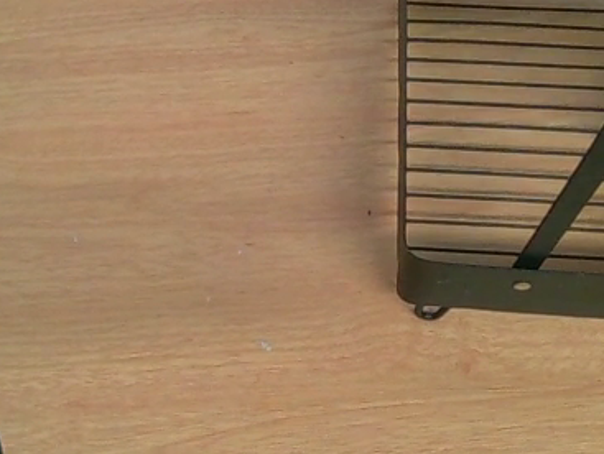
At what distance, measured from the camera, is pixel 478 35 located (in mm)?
466

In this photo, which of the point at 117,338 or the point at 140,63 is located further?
the point at 140,63

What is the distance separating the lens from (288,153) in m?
0.42

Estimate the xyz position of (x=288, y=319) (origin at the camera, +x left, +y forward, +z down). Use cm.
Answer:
(0.7, 36.4, 5.3)

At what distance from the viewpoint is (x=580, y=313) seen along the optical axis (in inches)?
13.24

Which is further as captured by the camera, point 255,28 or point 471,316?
point 255,28

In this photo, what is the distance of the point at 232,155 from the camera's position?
1.379 feet

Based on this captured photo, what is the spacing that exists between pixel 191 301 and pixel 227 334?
0.03m

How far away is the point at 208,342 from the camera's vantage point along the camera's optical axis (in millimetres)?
358

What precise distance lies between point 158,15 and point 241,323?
0.26m

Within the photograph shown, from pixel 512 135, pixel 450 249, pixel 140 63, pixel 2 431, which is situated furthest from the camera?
pixel 140 63

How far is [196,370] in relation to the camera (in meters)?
0.35

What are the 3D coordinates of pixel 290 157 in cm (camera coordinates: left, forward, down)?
(0.7, 41.8, -4.5)

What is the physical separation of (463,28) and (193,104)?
203 mm

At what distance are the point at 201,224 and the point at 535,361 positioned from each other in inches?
8.20

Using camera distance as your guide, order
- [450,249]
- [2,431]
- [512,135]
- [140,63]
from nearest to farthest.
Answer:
[2,431]
[450,249]
[512,135]
[140,63]

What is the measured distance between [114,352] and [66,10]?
0.916 ft

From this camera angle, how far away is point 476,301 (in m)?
0.33

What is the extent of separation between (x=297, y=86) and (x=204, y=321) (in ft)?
0.59

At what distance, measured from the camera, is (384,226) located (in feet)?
1.29

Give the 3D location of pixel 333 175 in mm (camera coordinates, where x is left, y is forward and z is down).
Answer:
(-20, 411, -33)

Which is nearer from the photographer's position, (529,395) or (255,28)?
(529,395)

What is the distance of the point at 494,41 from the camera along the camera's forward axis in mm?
460
